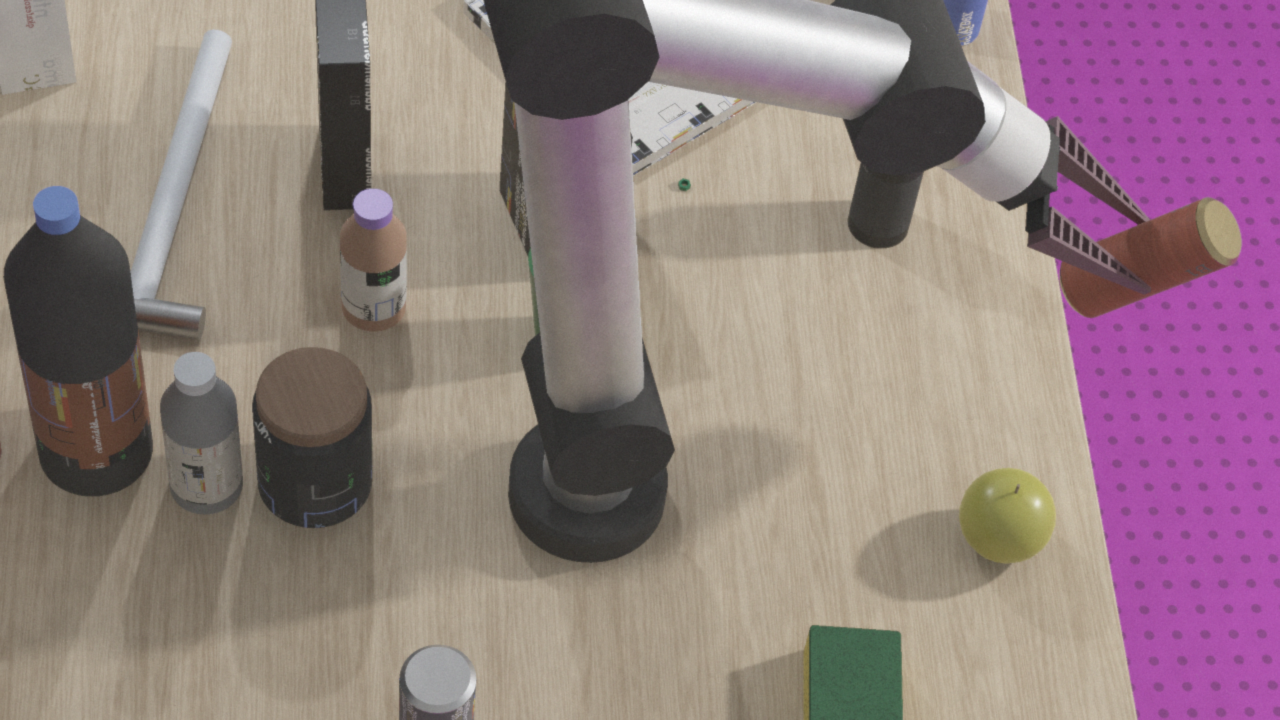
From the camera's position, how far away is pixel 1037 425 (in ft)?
7.127

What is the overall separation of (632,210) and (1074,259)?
1.184 ft

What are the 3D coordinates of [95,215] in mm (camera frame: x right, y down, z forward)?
(-449, -119, 2218)

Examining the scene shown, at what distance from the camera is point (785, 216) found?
2274 millimetres

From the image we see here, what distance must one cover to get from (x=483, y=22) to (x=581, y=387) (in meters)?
0.552

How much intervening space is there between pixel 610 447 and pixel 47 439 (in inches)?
16.84

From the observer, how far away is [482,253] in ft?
7.307

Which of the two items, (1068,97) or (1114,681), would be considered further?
(1068,97)

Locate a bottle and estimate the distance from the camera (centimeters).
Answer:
[201,437], 197.6 centimeters

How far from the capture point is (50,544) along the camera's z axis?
6.694ft

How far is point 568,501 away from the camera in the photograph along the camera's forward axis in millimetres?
2045

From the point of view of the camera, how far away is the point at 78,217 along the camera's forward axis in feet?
6.053

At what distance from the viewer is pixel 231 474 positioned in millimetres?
2039

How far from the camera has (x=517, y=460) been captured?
6.804 feet

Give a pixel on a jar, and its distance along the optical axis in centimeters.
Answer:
(313, 437), 196.2 centimeters

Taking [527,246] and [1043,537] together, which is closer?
[1043,537]

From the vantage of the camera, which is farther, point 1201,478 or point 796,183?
point 1201,478

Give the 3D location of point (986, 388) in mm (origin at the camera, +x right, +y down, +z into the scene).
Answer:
(282, 23, 2189)

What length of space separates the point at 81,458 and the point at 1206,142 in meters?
1.781
